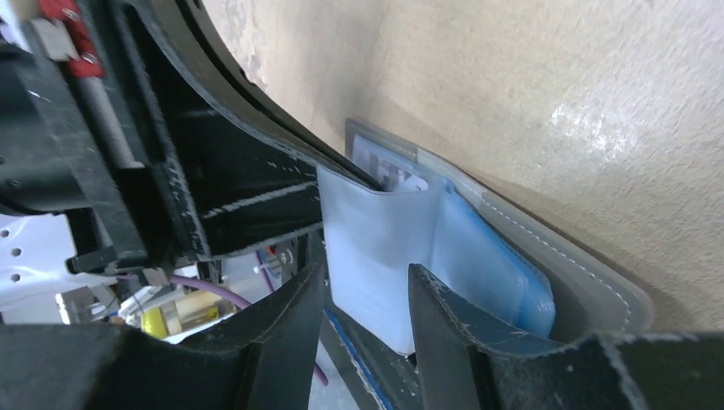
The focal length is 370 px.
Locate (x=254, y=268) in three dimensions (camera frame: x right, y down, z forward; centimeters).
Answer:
(-14.0, 7.2, 45.4)

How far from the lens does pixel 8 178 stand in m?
0.12

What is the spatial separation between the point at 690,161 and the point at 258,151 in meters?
0.13

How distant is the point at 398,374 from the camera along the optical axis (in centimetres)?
23.0

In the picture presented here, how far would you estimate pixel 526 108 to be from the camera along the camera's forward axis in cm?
11.3

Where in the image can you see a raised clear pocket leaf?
(376, 243)

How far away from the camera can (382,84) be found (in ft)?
0.55

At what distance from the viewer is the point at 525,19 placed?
0.344 feet

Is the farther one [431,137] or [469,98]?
[431,137]

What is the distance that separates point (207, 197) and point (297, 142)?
4.1 cm

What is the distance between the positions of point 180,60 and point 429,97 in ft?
0.29

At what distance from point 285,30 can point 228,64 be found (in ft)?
0.38

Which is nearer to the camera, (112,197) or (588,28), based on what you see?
(588,28)

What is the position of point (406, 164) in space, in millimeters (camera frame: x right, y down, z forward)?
(17, -20, 164)

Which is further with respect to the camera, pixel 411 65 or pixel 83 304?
pixel 83 304

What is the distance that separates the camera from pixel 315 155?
151 mm

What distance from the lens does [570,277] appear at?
0.373 ft

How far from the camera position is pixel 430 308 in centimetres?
9.7
